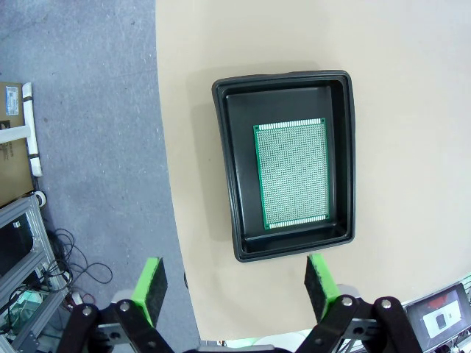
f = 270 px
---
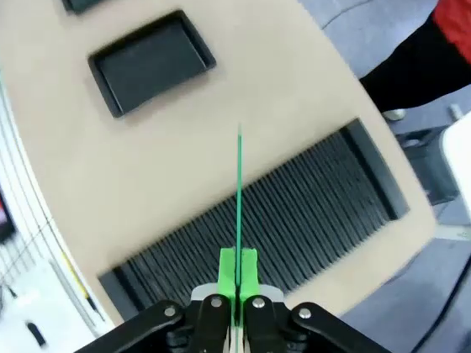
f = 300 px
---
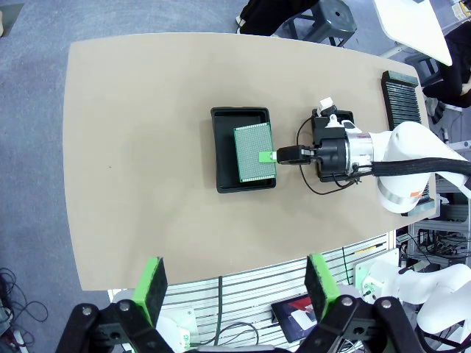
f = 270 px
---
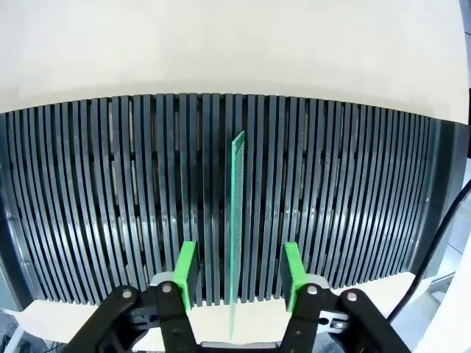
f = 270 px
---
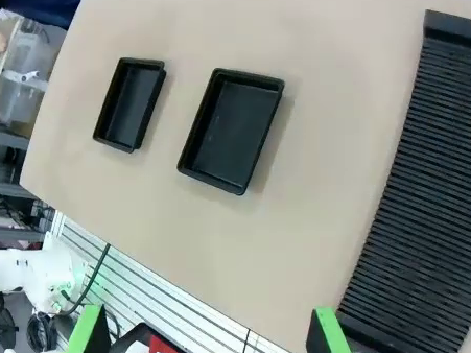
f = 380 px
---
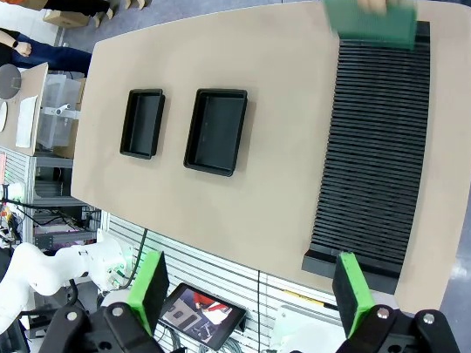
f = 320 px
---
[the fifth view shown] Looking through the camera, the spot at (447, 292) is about 39.9 cm away.
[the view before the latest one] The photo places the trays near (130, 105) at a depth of 76.1 cm.
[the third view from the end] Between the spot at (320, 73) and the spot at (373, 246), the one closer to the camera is the spot at (320, 73).
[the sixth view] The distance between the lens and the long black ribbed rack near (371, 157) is 51.4 cm.
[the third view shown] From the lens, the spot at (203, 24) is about 149.6 cm away.
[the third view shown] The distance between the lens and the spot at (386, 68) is 76.8 cm.
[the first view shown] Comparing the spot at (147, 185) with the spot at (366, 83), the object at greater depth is the spot at (147, 185).
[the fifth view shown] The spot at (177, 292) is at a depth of 79.0 cm.
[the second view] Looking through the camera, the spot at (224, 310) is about 10.0 cm away.
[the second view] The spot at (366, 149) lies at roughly 45.2 cm from the camera.
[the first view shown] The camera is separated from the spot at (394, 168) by 29.7 cm.
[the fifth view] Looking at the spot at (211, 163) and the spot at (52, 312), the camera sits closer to the spot at (211, 163).
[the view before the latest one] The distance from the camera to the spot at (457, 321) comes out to 38.5 cm.
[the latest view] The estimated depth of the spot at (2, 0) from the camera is 170.3 cm.
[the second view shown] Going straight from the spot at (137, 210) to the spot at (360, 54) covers 152.7 cm.
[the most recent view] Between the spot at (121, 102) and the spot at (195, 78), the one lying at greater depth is the spot at (121, 102).
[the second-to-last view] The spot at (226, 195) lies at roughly 61.1 cm from the camera.
